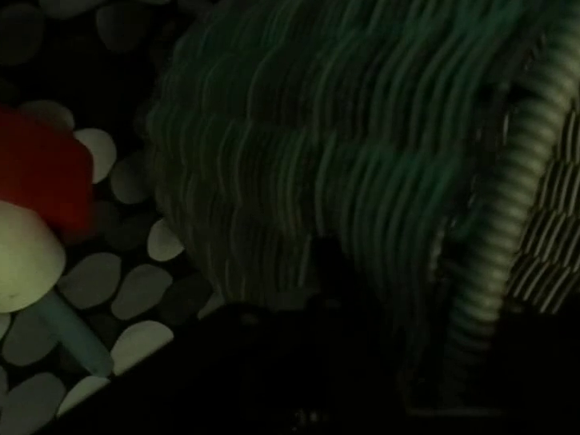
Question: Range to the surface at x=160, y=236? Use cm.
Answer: I'd say 46.7 centimeters.

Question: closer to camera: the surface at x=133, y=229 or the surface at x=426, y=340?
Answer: That would be the surface at x=426, y=340.

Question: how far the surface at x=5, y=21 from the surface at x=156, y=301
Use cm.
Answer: That's roughly 25.3 centimeters.

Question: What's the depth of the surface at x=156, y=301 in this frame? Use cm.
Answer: Estimated at 48.9 centimeters.

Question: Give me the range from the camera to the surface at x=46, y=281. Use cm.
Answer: That's 35.7 centimeters.

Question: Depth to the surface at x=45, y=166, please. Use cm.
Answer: It's roughly 29.7 centimeters from the lens.

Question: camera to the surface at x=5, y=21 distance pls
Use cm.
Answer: It's about 32.1 centimeters away.

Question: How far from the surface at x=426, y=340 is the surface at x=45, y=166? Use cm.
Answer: 23.8 centimeters

